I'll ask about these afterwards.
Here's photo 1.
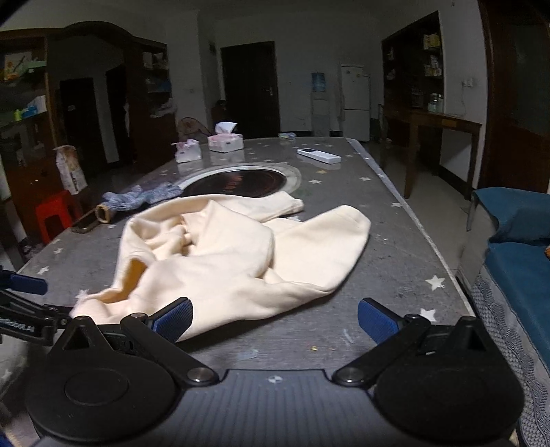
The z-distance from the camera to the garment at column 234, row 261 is 25.4 centimetres.
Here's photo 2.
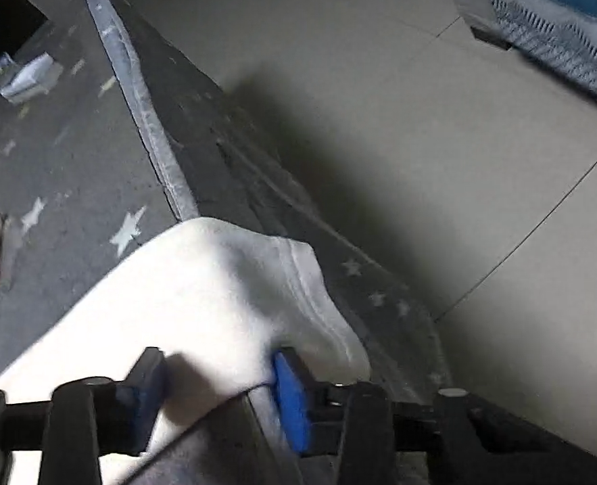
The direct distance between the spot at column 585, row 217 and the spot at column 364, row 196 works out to 48.7 centimetres.
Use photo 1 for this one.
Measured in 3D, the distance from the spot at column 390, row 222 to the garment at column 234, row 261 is 24.3 centimetres.
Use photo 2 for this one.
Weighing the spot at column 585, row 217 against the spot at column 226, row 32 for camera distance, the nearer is the spot at column 585, row 217.
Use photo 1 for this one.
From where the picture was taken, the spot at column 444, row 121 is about 166.4 centimetres away.
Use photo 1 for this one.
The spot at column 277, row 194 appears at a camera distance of 44.3 centimetres.
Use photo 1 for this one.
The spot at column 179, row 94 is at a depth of 365.6 centimetres.
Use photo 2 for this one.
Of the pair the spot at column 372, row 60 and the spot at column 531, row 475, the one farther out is the spot at column 372, row 60.
